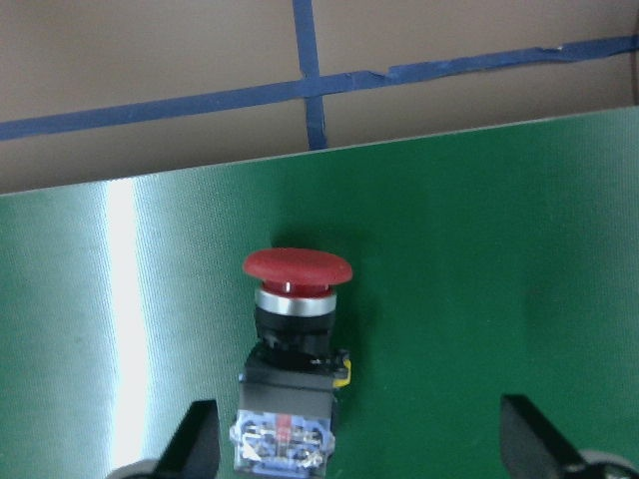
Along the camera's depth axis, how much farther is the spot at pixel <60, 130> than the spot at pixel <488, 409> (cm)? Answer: about 7.0 cm
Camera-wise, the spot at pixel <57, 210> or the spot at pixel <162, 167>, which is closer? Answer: the spot at pixel <57, 210>
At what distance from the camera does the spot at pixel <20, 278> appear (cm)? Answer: about 19.3 cm
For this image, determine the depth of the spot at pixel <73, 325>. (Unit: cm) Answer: about 19.3 cm
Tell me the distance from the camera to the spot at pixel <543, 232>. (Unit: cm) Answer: about 18.1 cm
